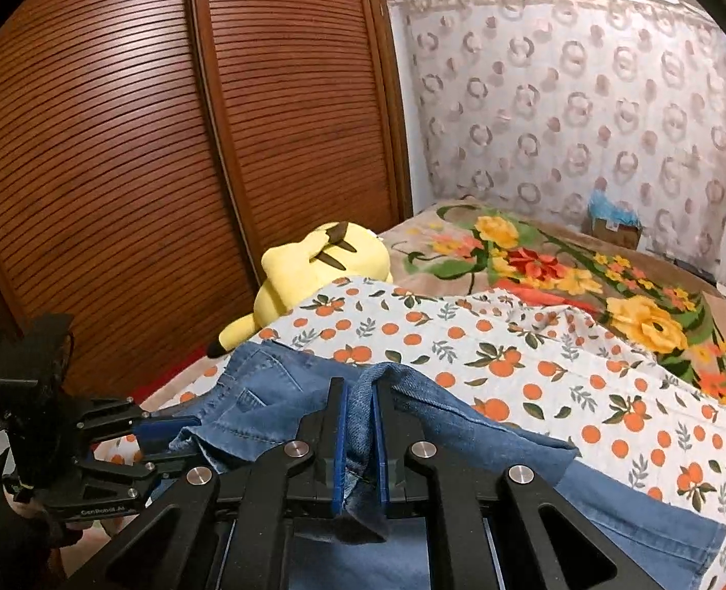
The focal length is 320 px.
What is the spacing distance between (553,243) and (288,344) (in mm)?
1091

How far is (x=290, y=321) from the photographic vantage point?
1.392 feet

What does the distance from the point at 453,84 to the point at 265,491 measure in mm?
2198

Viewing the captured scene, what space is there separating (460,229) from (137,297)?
109.1 centimetres

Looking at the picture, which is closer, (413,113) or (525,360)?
(525,360)

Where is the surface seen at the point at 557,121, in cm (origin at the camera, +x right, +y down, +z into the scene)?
(111.0, -100.5, 137.5)

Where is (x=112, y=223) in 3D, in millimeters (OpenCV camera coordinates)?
(-589, -177, 570)

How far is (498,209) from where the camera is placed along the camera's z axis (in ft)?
4.17

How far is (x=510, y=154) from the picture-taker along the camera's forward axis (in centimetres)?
168.2

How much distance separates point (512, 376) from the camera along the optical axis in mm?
294

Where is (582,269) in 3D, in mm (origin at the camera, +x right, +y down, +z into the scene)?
(753, -95, 906)

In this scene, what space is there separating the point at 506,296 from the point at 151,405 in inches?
36.99

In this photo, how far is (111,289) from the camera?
607 millimetres

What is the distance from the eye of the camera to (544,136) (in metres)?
1.48

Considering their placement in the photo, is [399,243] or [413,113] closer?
[399,243]

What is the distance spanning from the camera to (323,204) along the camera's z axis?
1027 millimetres

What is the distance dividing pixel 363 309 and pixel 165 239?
59.4 centimetres

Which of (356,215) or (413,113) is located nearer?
(356,215)

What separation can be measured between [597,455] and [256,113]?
0.98 metres

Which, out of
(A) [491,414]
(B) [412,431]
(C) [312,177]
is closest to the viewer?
(B) [412,431]

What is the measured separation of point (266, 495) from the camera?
6.0cm

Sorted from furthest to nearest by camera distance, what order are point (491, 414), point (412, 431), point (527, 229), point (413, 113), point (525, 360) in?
point (413, 113)
point (527, 229)
point (525, 360)
point (491, 414)
point (412, 431)

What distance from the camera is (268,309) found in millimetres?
692
